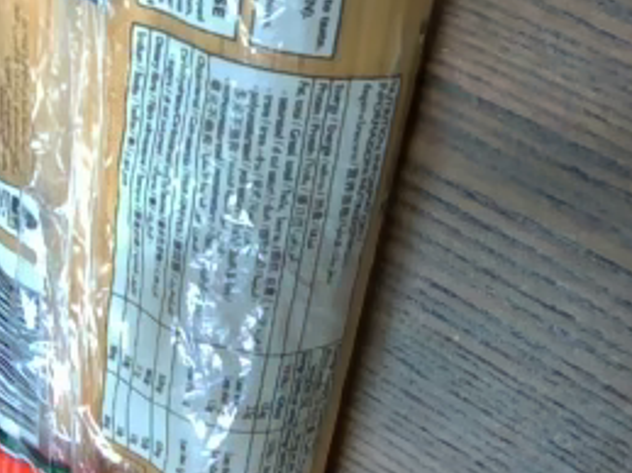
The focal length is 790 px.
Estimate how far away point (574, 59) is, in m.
0.123
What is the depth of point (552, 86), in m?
0.125
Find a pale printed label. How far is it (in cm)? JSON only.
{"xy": [252, 154], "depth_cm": 11.6}
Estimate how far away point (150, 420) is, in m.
0.143
